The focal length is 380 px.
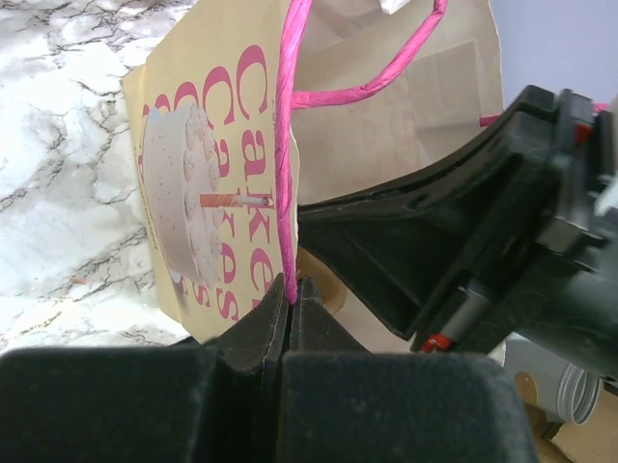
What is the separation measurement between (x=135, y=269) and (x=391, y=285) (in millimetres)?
263

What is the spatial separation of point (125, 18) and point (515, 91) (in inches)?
23.12

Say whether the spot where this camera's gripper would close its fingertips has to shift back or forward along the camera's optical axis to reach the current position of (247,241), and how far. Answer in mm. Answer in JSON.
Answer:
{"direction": "forward", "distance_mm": 38}

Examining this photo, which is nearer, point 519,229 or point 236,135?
point 519,229

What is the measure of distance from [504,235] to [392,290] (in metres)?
0.062

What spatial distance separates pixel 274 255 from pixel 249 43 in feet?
0.295

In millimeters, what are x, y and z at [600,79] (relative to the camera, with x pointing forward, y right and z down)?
(533, 411, -223)

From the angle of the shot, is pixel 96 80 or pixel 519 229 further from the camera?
pixel 96 80

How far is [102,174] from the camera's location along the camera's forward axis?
0.319 meters

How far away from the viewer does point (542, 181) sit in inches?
4.07

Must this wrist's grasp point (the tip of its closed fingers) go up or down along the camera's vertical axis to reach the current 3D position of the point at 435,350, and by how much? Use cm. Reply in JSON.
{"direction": "down", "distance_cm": 2.7}

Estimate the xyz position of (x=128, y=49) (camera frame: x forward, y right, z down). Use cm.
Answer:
(32.1, -15.7, -16.0)

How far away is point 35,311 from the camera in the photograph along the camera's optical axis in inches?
11.88

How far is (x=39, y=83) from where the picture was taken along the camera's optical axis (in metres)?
0.288

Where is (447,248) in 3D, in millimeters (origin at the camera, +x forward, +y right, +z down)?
(141, 51, 5)

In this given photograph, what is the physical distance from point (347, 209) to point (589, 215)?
9.2 cm

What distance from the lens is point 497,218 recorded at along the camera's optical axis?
0.378 feet

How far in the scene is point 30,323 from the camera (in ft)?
0.986

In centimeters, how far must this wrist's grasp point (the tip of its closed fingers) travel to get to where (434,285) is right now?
5.5

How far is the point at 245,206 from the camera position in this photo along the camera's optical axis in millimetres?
183

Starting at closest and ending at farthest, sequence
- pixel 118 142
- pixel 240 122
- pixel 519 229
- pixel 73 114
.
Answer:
pixel 519 229, pixel 240 122, pixel 73 114, pixel 118 142

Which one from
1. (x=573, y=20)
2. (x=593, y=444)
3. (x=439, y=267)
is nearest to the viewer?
(x=439, y=267)

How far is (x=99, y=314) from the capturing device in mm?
330

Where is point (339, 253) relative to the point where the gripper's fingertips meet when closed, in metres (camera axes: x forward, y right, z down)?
(0.031, 0.020, -0.011)

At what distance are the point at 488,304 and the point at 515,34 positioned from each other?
2.096 ft

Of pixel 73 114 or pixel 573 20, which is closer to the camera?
pixel 73 114

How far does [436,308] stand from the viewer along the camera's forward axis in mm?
146
